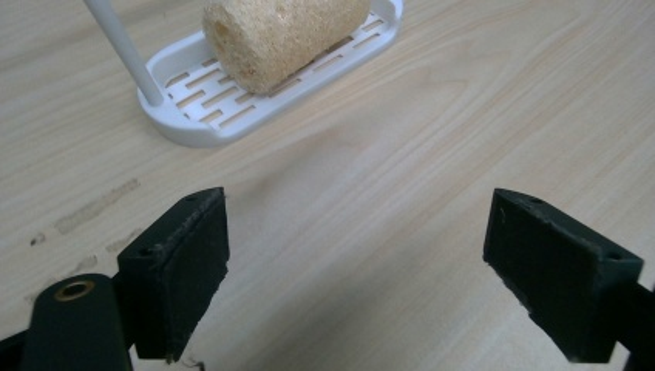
Query: Depth to the surface at 298,176, please. In cm, please. Round it. Answer in JSON.
Result: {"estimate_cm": 17}
Query: What's the spatial distance between the surface at 272,159 and the surface at 8,251? In cm, please. Round it. Answer in JSON.
Result: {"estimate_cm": 12}
Query: I'd like the distance from the camera to the surface at 272,159. In cm, please. Round it. Answer in JSON.
Result: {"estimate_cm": 17}
